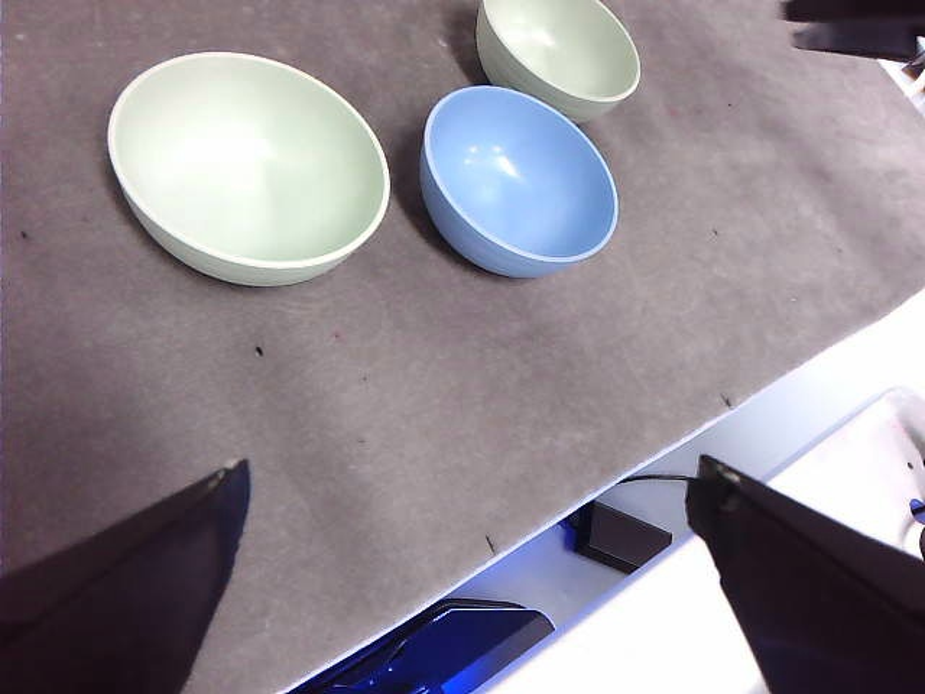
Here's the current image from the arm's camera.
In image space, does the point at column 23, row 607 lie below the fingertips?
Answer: Yes.
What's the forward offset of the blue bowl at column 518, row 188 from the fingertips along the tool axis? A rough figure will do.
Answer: 37 cm more.
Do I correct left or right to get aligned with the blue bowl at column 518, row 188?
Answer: Right, that's it.
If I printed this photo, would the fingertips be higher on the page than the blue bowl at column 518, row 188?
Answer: No.
